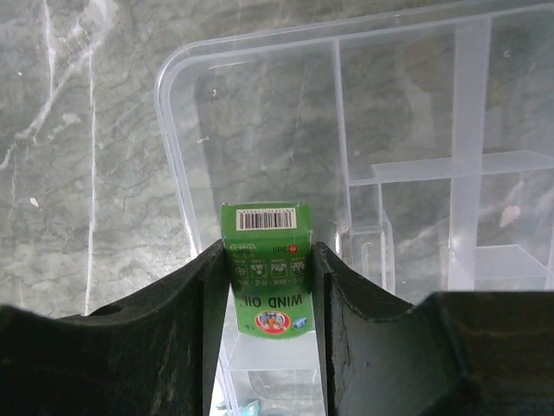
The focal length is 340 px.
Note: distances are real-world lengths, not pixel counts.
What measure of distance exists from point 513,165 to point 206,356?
0.147 meters

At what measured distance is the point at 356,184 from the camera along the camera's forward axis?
0.159 m

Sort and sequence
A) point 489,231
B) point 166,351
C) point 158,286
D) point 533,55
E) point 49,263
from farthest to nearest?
point 49,263 > point 489,231 > point 533,55 > point 158,286 > point 166,351

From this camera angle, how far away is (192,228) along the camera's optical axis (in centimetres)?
17.7

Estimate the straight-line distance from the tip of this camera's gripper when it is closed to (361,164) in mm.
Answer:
53

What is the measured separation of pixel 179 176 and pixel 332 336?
0.120 meters

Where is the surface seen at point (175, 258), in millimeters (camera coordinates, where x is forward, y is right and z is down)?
(184, -59, 29)

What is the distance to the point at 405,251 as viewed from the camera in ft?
0.549

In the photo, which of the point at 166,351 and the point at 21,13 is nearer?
the point at 166,351

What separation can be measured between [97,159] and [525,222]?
0.686 feet

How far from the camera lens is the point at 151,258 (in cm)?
18.6

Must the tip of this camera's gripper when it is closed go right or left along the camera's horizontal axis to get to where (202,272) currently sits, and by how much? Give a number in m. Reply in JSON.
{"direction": "left", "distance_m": 0.022}

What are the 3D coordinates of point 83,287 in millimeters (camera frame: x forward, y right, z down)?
(198, -117, 48)

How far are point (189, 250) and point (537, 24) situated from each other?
0.183m

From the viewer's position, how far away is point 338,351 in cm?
6.9

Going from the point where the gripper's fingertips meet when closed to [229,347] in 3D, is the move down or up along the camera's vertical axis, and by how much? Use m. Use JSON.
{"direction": "down", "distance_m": 0.067}

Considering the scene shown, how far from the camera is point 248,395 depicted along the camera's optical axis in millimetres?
210

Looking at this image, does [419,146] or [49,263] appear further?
[49,263]

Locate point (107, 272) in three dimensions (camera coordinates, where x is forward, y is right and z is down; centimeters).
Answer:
(19.2, -10.0, 3.8)

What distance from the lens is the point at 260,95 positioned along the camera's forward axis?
15.1 cm

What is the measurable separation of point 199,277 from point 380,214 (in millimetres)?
96

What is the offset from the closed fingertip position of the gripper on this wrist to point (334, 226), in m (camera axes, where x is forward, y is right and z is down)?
(0.018, 0.028, -0.006)

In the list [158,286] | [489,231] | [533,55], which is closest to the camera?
[158,286]

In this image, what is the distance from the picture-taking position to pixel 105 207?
0.586ft

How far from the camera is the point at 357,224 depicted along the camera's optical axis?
0.543 feet

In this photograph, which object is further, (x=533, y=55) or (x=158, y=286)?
(x=533, y=55)

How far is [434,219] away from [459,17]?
3.35 inches
